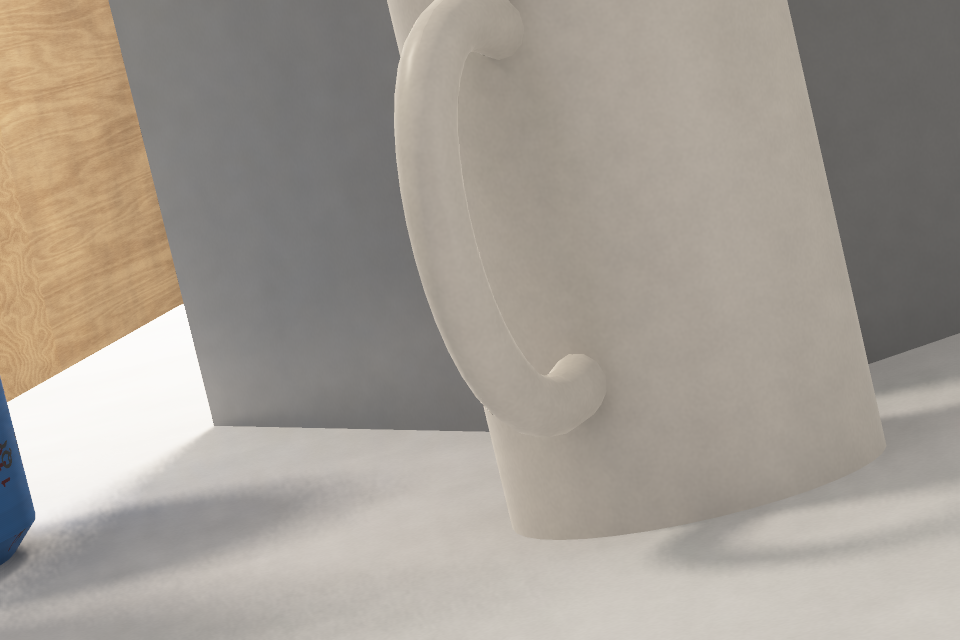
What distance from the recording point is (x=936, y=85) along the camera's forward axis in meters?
0.638

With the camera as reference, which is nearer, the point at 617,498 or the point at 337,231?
the point at 617,498

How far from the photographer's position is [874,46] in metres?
0.630

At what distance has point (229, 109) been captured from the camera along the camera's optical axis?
2.364 feet

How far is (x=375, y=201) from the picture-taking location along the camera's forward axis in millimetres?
673

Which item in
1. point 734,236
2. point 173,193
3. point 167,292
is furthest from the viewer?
point 167,292

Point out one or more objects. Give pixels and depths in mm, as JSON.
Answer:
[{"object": "mug", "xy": [632, 255], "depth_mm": 503}]

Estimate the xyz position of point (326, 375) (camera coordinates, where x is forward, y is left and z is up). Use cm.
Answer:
(71.4, 3.6, -1.3)

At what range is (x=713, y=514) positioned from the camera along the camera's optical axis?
0.507 m

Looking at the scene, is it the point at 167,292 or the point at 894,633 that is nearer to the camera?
the point at 894,633

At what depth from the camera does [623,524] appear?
0.511m

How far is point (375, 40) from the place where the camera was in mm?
655

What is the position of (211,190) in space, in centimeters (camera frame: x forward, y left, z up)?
(74.0, 6.4, 3.1)

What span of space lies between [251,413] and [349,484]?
0.413 feet

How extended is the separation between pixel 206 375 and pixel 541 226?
27.6 cm

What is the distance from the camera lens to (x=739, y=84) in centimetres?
50.6

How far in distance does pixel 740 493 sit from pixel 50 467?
30.0 centimetres

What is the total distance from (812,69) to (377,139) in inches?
3.93
